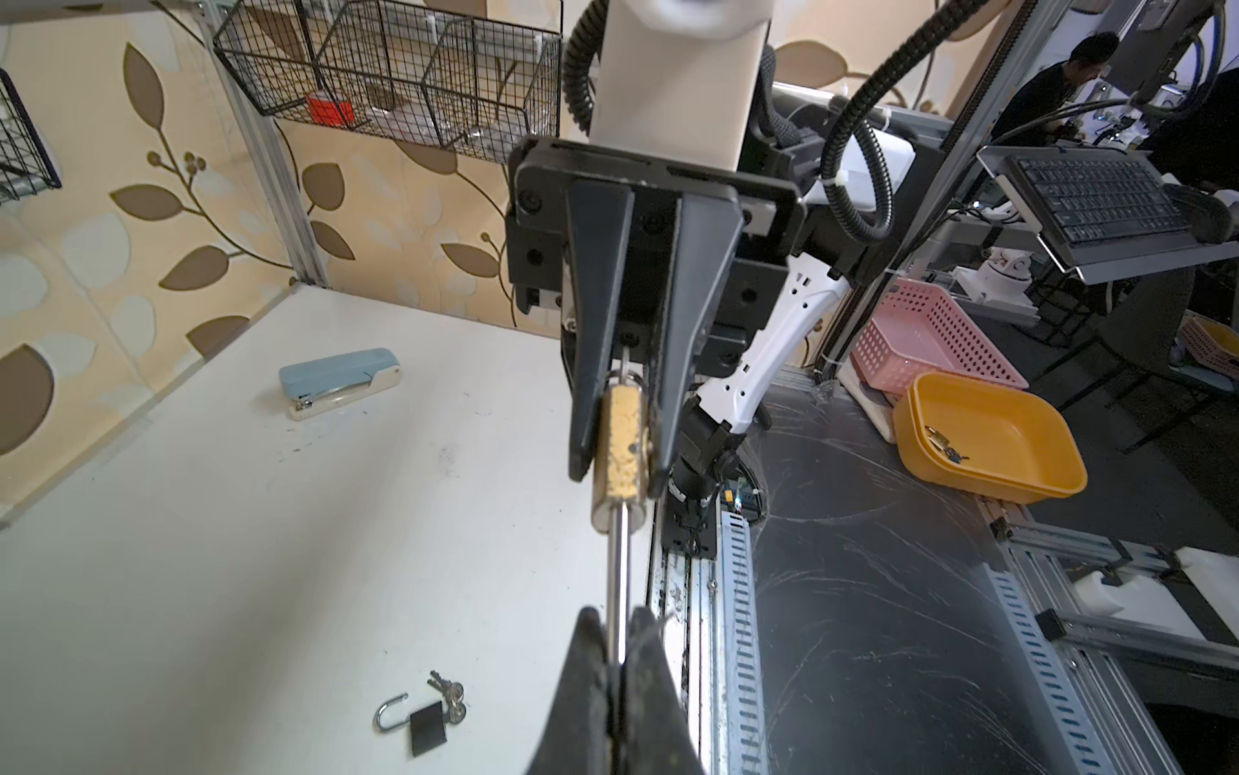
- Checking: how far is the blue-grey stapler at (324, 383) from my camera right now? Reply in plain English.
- Seen from the camera, the blue-grey stapler at (324, 383) lies at a depth of 59.8 centimetres.
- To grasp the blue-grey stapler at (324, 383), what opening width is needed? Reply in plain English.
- A grasp on the blue-grey stapler at (324, 383) requires a jaw opening of about 6.5 centimetres.
